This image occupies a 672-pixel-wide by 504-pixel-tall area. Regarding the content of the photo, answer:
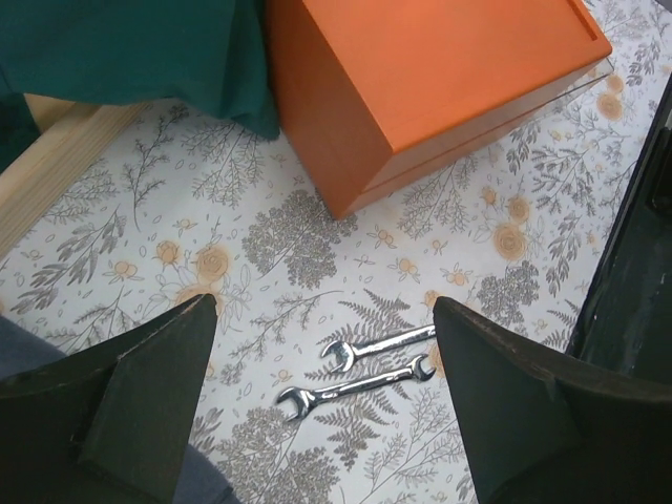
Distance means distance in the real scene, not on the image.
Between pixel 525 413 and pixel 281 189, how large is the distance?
0.337m

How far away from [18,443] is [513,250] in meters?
0.457

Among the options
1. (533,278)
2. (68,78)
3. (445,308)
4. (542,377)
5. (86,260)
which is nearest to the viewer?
(542,377)

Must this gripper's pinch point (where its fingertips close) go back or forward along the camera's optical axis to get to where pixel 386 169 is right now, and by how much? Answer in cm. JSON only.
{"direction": "forward", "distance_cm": 14.0}

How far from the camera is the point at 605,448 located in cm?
5.9

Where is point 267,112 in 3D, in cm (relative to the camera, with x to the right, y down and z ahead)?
(-5.4, -12.7, 36.6)

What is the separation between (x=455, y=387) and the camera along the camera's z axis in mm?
127

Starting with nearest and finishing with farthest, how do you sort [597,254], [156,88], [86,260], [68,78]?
1. [68,78]
2. [156,88]
3. [86,260]
4. [597,254]

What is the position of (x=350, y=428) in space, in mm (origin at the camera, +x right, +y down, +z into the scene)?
(20, 151, 359)

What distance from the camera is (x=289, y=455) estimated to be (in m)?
0.342

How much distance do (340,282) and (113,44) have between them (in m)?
0.252

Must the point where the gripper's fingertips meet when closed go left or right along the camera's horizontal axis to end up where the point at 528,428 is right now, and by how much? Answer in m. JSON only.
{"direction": "right", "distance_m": 0.041}

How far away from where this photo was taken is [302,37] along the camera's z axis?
290 millimetres

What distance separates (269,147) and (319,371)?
21.6 cm

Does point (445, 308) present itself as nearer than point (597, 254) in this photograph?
Yes

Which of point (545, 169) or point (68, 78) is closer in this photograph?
point (68, 78)

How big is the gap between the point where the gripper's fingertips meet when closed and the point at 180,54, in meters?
0.210

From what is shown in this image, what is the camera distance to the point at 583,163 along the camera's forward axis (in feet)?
1.622

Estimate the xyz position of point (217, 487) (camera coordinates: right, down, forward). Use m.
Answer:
(-0.083, 0.176, 0.309)

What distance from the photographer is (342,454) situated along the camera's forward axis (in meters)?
0.353

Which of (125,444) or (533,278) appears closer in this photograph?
(125,444)

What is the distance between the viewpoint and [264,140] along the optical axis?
0.401 m

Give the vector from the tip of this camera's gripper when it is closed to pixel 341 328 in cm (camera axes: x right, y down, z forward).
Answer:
(1.4, 4.8, 22.8)

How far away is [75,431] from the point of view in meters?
0.068

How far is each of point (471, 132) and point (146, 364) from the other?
313 mm

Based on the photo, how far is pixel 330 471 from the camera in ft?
1.140

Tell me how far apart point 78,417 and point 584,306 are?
49.9 cm
